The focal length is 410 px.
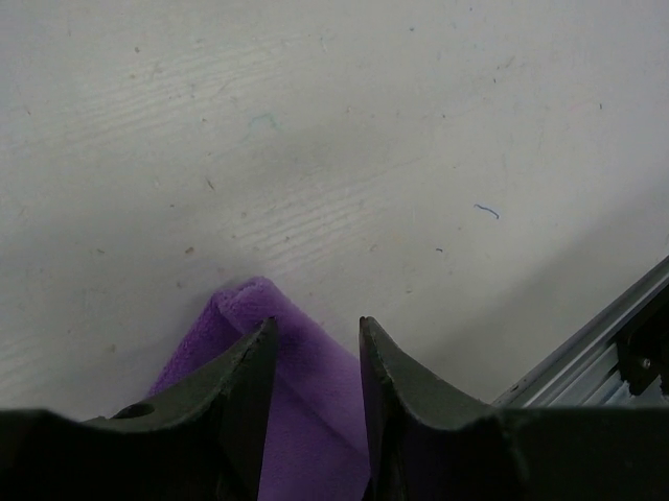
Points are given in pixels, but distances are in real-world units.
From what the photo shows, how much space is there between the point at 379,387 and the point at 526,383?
0.870ft

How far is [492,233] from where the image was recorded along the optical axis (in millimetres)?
263

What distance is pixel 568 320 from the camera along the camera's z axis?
320 mm

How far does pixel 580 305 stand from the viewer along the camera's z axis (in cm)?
32.5

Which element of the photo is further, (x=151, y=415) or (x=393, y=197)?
(x=393, y=197)

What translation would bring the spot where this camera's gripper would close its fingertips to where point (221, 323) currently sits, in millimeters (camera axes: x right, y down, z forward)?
(-44, 6, 28)

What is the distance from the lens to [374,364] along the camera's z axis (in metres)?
0.098

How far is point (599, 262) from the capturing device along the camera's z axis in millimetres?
329

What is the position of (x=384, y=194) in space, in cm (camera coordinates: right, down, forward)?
(2.3, -3.2, 21.7)

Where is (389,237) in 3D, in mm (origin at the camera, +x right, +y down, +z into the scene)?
(26, -9, 223)

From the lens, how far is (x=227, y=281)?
184 millimetres

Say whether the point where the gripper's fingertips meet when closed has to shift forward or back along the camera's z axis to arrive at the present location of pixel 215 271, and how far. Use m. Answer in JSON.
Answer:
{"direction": "forward", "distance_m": 0.032}

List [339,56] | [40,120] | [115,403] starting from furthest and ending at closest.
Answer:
[339,56], [115,403], [40,120]

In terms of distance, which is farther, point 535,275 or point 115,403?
point 535,275

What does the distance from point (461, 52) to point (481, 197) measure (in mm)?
85

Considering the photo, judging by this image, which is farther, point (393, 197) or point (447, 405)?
point (393, 197)

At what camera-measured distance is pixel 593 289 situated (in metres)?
0.331

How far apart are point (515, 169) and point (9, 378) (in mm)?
282

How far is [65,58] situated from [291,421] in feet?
0.573

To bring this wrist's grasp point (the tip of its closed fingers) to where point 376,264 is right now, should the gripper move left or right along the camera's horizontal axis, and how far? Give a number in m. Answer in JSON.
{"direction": "right", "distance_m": 0.027}

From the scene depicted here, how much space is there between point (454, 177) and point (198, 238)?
5.85 inches

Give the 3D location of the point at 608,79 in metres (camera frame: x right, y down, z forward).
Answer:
(0.198, -0.129, 0.299)

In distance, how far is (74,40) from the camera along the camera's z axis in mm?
144

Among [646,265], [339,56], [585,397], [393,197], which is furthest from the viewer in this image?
[646,265]

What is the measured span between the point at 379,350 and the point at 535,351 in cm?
24.5

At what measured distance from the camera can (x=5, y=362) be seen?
0.148 m

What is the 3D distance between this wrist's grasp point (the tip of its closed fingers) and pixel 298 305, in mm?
56
